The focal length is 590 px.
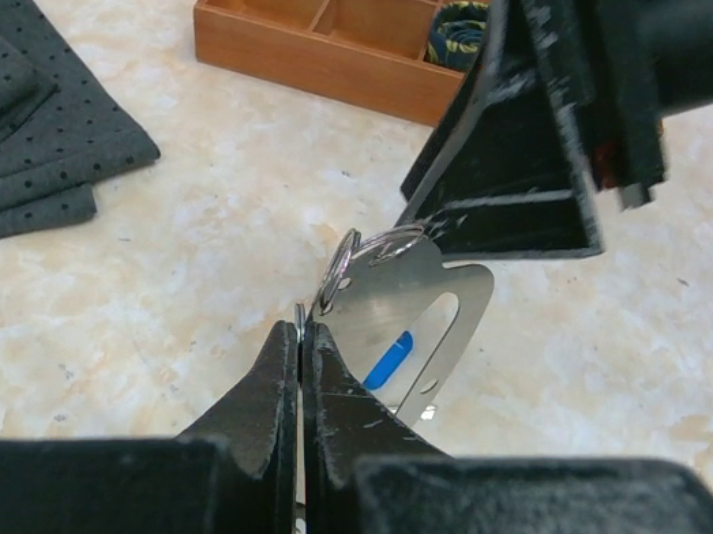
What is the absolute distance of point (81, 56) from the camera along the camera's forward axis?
0.45 metres

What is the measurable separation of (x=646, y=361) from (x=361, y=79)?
0.885ft

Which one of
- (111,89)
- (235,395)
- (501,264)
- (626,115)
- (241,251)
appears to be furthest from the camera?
(111,89)

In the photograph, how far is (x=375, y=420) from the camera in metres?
0.09

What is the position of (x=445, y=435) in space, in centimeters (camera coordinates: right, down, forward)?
(4.6, 8.9, 31.8)

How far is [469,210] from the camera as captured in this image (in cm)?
21.5

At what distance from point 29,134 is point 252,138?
150 millimetres

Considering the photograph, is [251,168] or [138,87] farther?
[138,87]

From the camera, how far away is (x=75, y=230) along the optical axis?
1.150 ft

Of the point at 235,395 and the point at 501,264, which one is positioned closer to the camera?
the point at 235,395

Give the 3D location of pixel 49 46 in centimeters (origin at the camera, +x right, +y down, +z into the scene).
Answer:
(-23.5, -16.9, 42.8)

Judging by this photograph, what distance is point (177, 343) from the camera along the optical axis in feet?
1.05

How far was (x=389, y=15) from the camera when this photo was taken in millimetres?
490

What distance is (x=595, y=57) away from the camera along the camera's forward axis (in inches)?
7.17

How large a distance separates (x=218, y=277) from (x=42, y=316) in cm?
10.1

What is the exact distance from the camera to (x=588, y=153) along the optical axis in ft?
0.70

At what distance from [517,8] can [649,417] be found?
0.868ft
